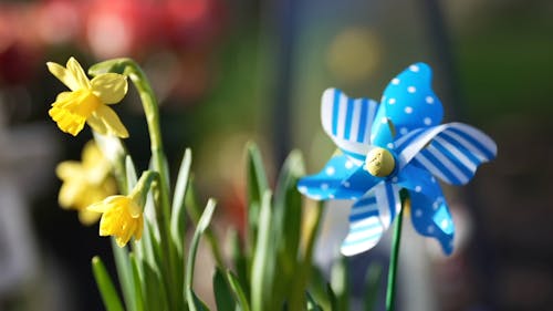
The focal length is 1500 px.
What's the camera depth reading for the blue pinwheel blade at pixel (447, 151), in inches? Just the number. 30.1
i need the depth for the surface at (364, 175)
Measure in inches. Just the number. 30.1
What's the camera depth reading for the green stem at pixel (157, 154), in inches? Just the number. 30.7
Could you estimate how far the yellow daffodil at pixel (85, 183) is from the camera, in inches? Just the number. 33.7
